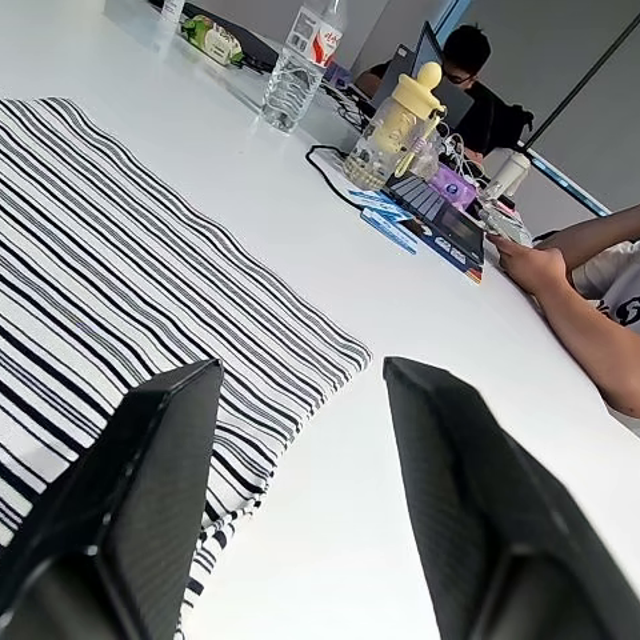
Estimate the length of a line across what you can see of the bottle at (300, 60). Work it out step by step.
Physical size ≈ 6.7 cm
Opposite edges: (283, 52), (325, 71)
Size in the image = √((325 − 283)² + (71 − 52)²) = 46 px
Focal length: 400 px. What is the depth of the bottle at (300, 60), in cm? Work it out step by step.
Depth = focal length × physical size / size in the image = 400 × 6.7 / 46 = 58.3 cm
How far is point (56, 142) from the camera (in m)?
0.29
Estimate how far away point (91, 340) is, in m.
0.20
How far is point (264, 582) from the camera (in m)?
0.17
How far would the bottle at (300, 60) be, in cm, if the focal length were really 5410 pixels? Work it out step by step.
Depth = focal length × physical size / size in the image = 5410 × 6.7 / 46 = 788.0 cm
